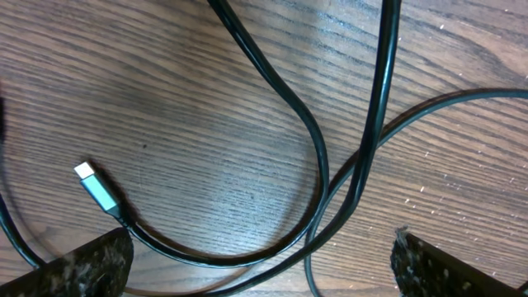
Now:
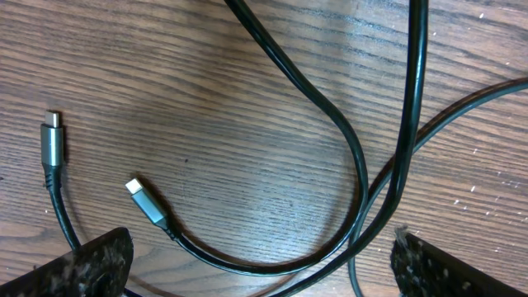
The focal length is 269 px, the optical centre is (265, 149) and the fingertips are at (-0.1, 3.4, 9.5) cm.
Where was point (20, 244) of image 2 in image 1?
out of view
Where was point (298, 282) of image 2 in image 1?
[256, 275]
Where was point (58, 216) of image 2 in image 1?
out of view
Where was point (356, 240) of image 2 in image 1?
[317, 235]
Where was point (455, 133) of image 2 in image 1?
[411, 136]
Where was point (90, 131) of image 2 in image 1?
[34, 106]
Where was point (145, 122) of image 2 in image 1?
[100, 102]
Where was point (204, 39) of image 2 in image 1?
[170, 18]
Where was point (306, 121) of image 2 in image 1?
[272, 114]
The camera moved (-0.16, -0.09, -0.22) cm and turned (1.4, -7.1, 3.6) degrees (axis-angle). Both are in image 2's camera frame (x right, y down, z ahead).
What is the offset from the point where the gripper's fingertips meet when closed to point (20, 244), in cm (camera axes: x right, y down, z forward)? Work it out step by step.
In image 1: out of view, so can't triangulate
Depth ≈ 17.5 cm
Right of the camera ≈ -16.1 cm
Down from the camera ≈ 6.3 cm
Offset = (right, down, depth) - fingertips = (-16.1, 6.3, 17.5) - (-0.1, 3.4, 9.5) = (-16.0, 2.9, 8.0) cm
Is that point where the fingertips would close? no
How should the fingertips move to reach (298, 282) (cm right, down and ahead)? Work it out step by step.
In image 1: (256, 275)
Lens distortion: small
Corrected for the turn = (256, 275) rotated by (-1.4, 7.1, -3.6) degrees = (298, 283)
Disparity in y = 283 - 282 = 1 px, too small to triangulate
Depth ≈ 17.5 cm
Right of the camera = (x - centre x) × depth / focal length = (298 - 265) × 17.5 / 269 = 2.1 cm
Down from the camera = (y - centre y) × depth / focal length = (282 - 149) × 17.5 / 269 = 8.7 cm
Offset = (right, down, depth) - fingertips = (2.1, 8.7, 17.5) - (-0.1, 3.4, 9.5) = (2.2, 5.3, 8.0) cm
Is that point where the fingertips would close? no
